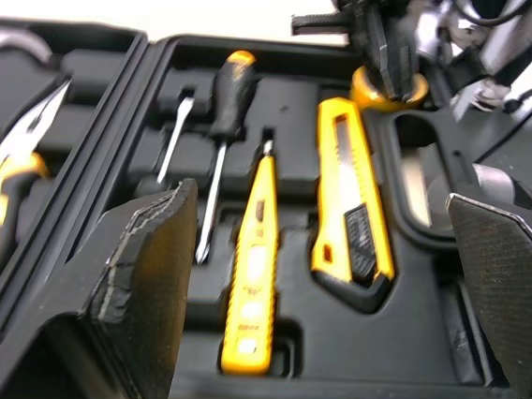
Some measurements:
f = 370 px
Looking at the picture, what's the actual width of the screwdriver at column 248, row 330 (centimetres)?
1.7 centimetres
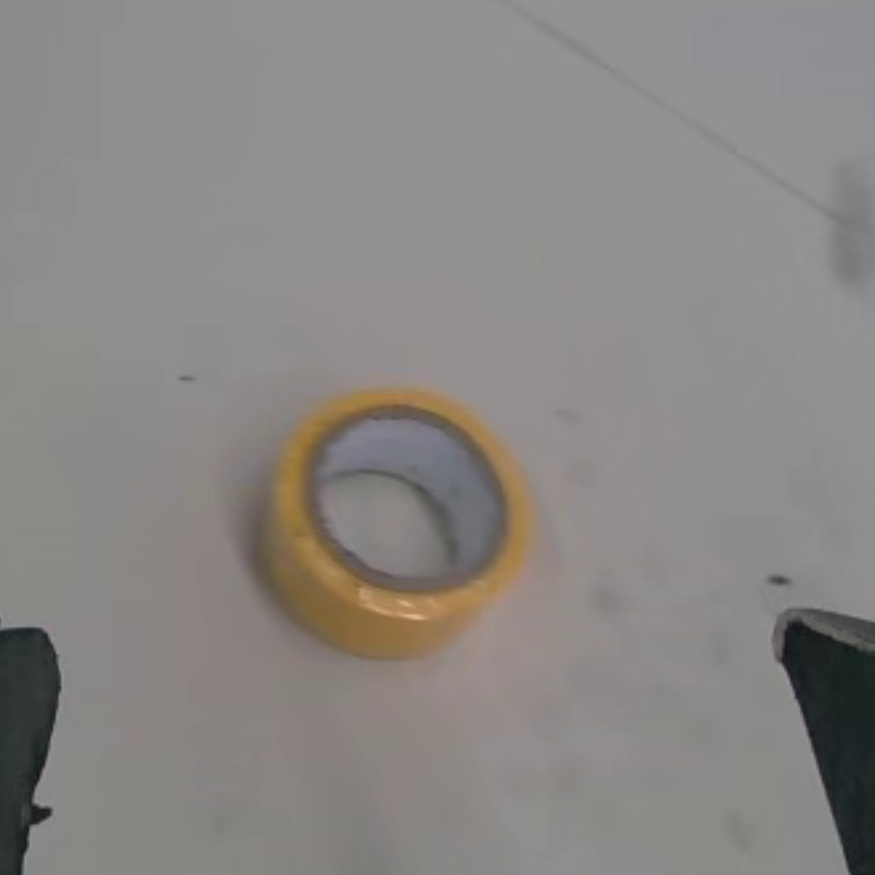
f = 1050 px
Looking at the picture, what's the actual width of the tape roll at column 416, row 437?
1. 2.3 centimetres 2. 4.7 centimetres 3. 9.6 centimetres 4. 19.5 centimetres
2. 4.7 centimetres
